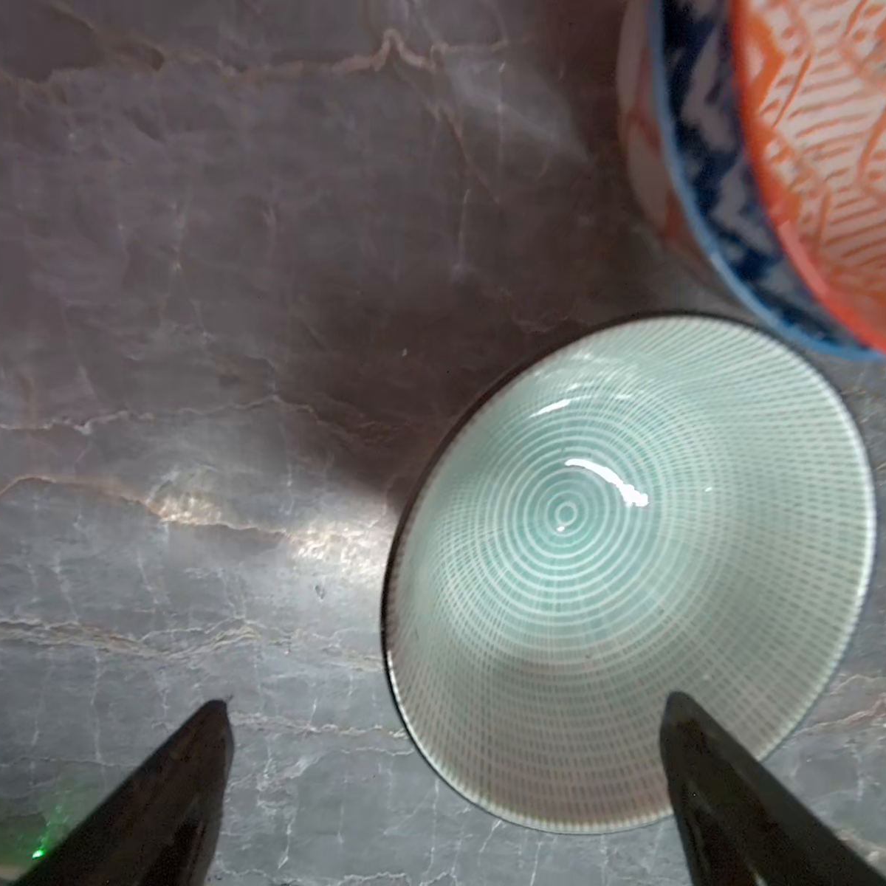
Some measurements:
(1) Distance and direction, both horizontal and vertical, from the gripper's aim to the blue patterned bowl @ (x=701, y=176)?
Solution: 4.4 centimetres to the right; 8.7 centimetres up
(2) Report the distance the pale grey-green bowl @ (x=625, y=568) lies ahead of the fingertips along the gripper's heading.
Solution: 5.9 centimetres
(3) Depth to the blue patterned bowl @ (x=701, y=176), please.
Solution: 8.4 centimetres
